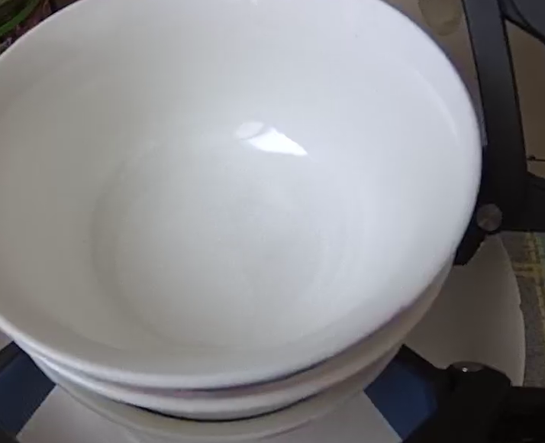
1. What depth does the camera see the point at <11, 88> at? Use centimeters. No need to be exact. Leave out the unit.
12
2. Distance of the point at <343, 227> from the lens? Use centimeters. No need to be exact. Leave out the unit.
13
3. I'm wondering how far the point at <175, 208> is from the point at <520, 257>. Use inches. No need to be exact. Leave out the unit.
6
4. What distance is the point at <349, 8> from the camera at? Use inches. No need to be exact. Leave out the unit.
5
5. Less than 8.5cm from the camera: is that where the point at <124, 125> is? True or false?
false
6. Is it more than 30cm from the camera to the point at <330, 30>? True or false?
false
